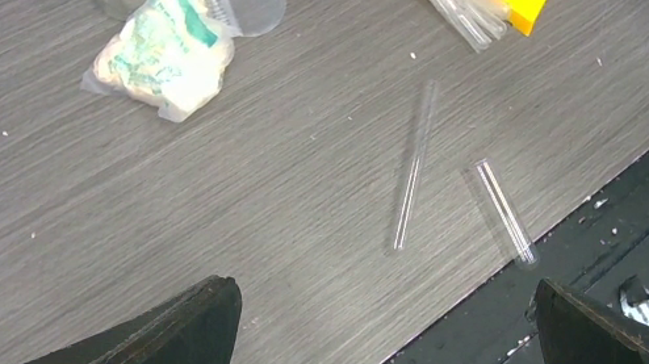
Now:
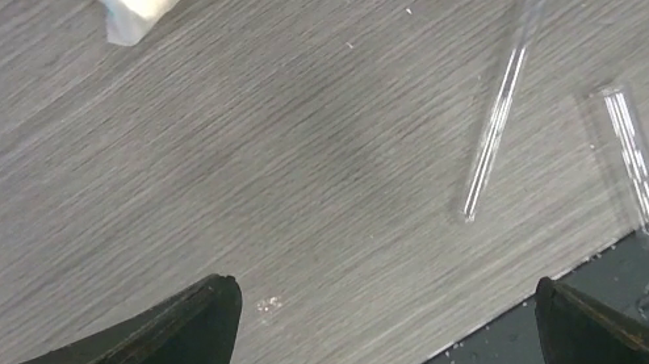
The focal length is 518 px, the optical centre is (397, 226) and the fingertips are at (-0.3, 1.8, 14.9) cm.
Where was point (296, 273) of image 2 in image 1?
[273, 297]
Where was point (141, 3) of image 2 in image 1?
[184, 101]
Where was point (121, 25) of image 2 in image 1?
[172, 112]
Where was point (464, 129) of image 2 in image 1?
[391, 191]
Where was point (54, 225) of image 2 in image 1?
[84, 262]
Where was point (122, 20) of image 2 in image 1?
[173, 109]
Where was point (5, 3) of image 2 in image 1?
[80, 107]
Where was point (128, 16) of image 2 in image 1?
[175, 108]
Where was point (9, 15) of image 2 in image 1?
[81, 114]
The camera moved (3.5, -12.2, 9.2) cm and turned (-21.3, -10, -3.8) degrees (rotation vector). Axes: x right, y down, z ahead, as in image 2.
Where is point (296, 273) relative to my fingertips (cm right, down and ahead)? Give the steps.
Same point in image 1: (273, 297)
Lens distortion: small
Without the rotation = (273, 297) rotated by (21.3, 10, 3.8) degrees = (367, 97)
Disparity in y = 97 − 273 = -176 px
Pixels from centre = 97 − 226 = -129 px
Depth = (focal length × move down − pixels from centre × move ahead) ÷ disparity = (518 × (-12.2) − (-129) × 9.2) ÷ (-176) = (-6319.6 − (-1186.8)) ÷ (-176) = -5132.8 ÷ (-176) = 29.2 cm
Right of the camera = (x − centre x) × depth ÷ focal length = (296 − 397) × 29.2 ÷ 518 = -5.7 cm
Down from the camera = (y − centre y) × depth ÷ focal length = (273 − 226) × 29.2 ÷ 518 = 2.6 cm
Offset = (right, down, depth) − fingertips = (-5.7, 2.6, 29.2) − (-0.3, 1.8, 14.9) = (-5.4, 0.8, 14.3) cm
Would the fingertips close on that exact spot? no
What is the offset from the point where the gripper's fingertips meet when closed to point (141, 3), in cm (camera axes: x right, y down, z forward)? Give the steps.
Same point in image 1: (184, 101)
Lens distortion: small
Without the rotation = (184, 101) rotated by (21.3, 10, 3.8) degrees = (273, -133)
Disparity in y = -133 − 3 = -136 px
Pixels from centre = -133 − 226 = -359 px
Depth = (focal length × move down − pixels from centre × move ahead) ÷ disparity = (518 × (-12.2) − (-359) × 9.2) ÷ (-136) = (-6319.6 − (-3302.8)) ÷ (-136) = -3016.8 ÷ (-136) = 22.2 cm
Right of the camera ≈ -11.2 cm
Down from the camera ≈ -9.7 cm
Offset = (right, down, depth) − fingertips = (-11.2, -9.7, 22.2) − (-0.3, 1.8, 14.9) = (-10.9, -11.5, 7.3) cm
Would the fingertips close on that exact spot? no
